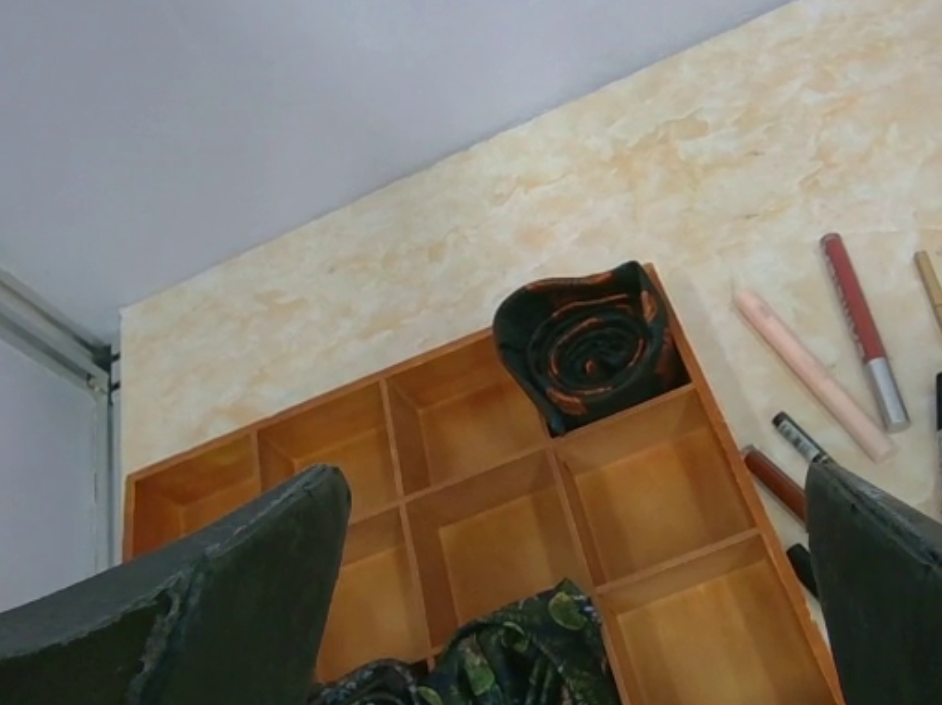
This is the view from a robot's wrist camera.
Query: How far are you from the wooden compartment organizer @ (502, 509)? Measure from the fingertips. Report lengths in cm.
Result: 31.4cm
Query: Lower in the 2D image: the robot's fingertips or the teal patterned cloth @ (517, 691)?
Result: the teal patterned cloth @ (517, 691)
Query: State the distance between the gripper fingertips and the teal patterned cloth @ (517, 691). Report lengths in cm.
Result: 22.5cm
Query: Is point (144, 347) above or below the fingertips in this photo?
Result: above
